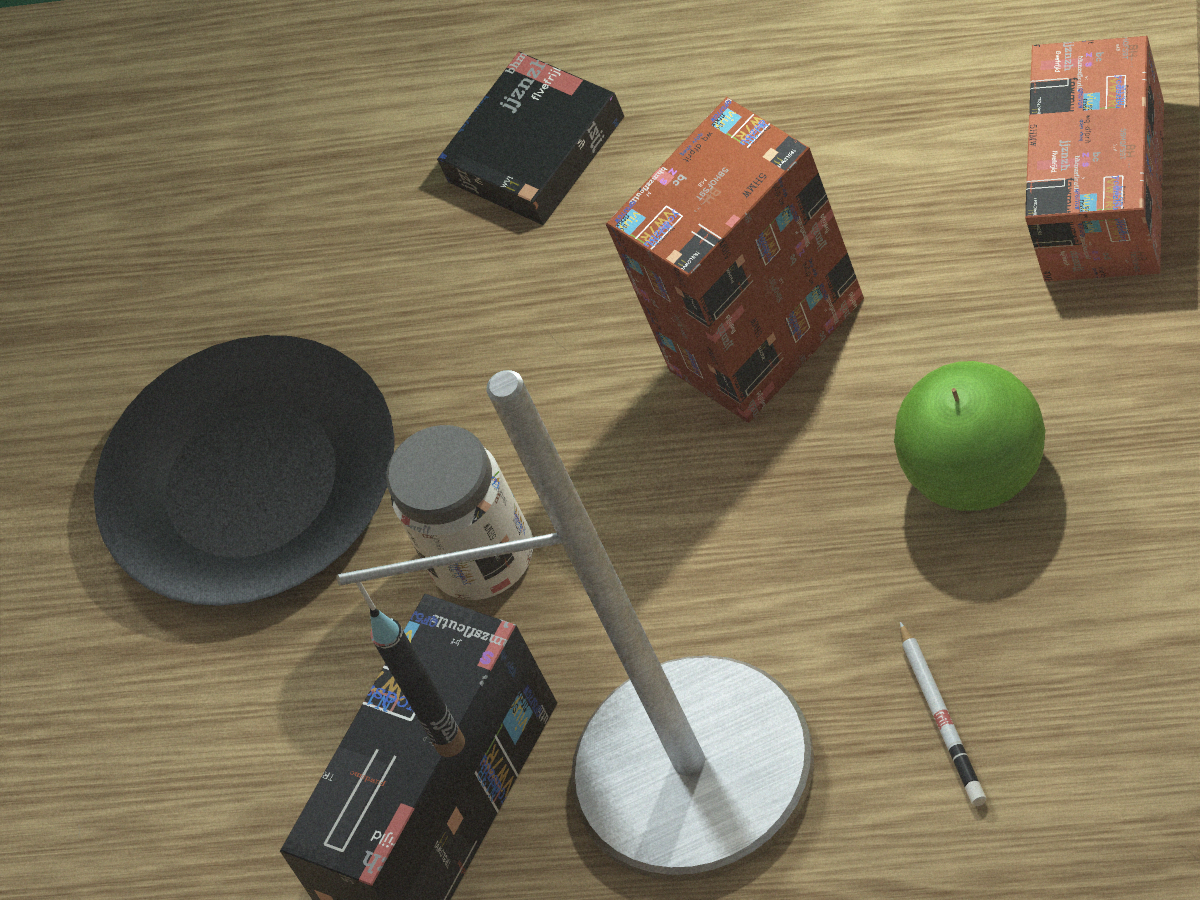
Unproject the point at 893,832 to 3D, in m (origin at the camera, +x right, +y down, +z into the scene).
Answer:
(0.159, 0.208, 2.558)

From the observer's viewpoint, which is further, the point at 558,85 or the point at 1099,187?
the point at 558,85

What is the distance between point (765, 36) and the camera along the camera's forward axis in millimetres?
2863

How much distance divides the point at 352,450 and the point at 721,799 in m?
0.341

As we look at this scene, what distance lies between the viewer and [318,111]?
9.573 ft

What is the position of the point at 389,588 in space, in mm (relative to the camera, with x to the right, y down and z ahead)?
(-122, 80, 2721)

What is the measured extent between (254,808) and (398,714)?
0.475ft

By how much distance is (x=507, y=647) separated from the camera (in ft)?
8.451

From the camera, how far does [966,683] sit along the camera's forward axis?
8.513 feet

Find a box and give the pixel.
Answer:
(1095, 159)

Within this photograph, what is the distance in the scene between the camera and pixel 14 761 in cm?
272.2

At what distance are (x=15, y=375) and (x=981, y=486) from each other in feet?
2.065

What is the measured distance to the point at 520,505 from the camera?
8.951 feet

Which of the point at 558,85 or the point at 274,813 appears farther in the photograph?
the point at 558,85

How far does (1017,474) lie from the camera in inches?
102.57

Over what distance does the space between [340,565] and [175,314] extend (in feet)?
0.730

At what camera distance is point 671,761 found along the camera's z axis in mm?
2585
